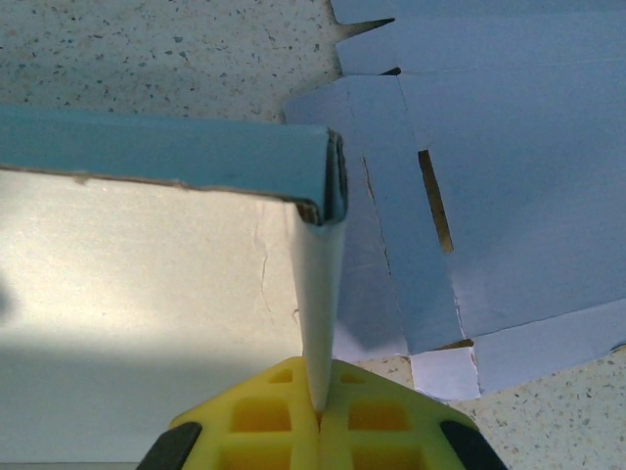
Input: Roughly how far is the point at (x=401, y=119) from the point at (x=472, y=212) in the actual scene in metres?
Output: 0.056 metres
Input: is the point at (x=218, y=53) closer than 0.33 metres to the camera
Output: Yes
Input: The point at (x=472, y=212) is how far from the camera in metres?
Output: 0.182 metres
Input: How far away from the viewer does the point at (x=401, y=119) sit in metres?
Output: 0.183 metres
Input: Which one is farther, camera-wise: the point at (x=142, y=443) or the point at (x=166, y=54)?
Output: The point at (x=166, y=54)
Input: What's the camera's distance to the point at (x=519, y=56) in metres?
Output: 0.205 metres
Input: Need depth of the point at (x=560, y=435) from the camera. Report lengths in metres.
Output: 0.183 metres
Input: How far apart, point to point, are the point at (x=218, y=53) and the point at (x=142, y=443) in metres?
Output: 0.183 metres
